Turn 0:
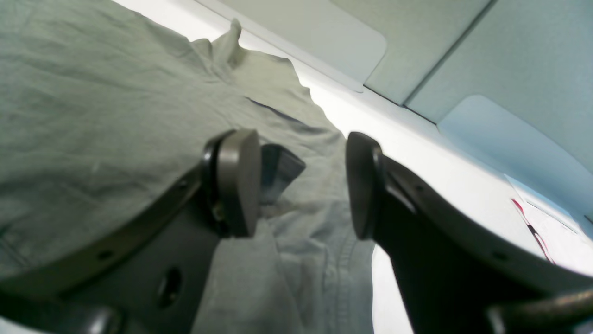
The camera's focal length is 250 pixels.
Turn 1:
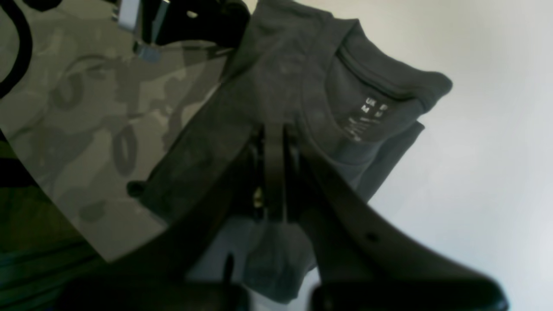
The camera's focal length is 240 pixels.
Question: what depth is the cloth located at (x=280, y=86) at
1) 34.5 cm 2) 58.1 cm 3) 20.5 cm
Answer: 3)

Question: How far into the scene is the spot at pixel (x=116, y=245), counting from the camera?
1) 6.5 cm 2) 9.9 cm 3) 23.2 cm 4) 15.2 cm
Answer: 3)

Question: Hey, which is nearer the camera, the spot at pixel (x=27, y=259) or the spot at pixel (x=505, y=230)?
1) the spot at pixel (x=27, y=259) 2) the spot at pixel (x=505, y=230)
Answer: 2)

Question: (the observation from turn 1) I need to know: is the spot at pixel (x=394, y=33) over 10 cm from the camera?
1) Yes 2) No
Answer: 1)

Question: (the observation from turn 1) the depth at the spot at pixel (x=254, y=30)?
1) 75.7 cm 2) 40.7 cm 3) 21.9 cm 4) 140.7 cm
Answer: 3)

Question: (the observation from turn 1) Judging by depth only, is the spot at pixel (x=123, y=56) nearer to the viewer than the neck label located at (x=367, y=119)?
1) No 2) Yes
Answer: 1)

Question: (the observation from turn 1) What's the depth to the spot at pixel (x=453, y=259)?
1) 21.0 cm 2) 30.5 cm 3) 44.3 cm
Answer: 1)

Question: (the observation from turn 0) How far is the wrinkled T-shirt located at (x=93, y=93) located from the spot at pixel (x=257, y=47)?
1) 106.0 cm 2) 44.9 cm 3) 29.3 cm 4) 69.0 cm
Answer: 3)

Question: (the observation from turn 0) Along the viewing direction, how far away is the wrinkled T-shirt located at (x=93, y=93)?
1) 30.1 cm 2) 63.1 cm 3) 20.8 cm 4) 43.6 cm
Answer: 3)

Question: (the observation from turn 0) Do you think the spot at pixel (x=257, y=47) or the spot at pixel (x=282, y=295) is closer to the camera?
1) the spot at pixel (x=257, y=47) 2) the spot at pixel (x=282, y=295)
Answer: 2)

